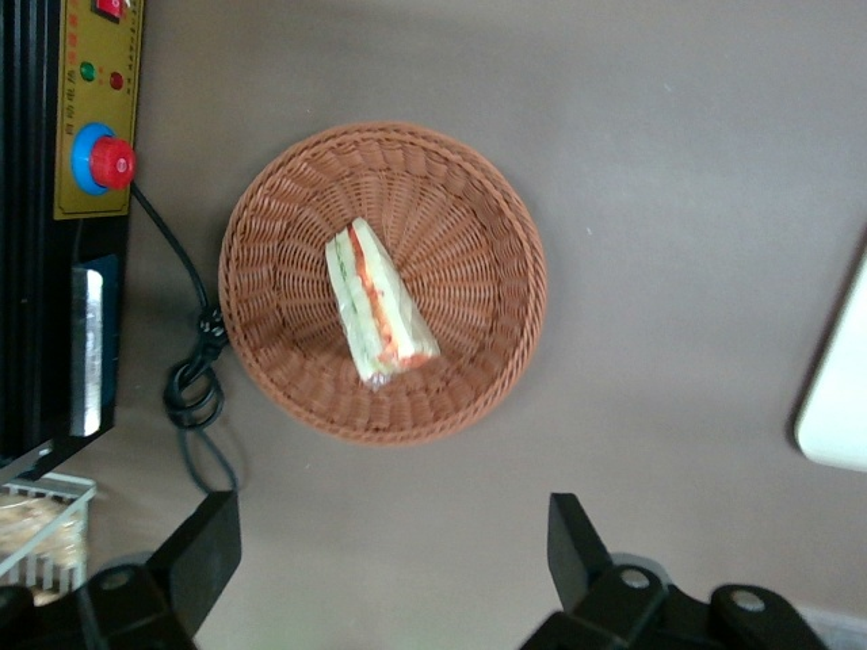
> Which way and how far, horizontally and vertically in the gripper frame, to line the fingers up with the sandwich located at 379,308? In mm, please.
left: 33 mm / up: 27 mm
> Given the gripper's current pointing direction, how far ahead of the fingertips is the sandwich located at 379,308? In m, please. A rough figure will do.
about 0.28 m
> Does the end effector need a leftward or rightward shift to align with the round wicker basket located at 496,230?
right
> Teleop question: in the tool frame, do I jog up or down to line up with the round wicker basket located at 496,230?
up
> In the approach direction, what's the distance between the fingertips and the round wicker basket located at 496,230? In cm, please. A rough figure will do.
about 34 cm
